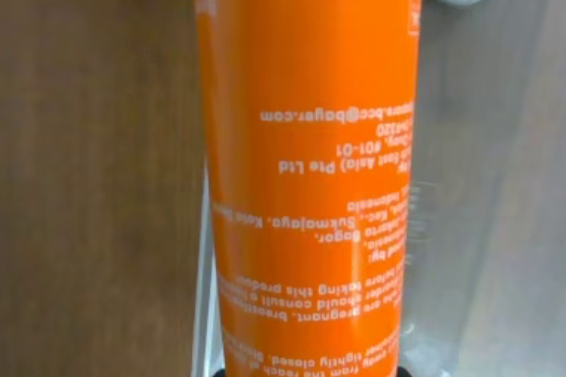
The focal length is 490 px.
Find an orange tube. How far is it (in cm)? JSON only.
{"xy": [307, 15], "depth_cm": 5.5}
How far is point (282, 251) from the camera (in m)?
0.063
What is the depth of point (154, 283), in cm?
24.9
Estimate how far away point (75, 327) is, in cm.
25.7
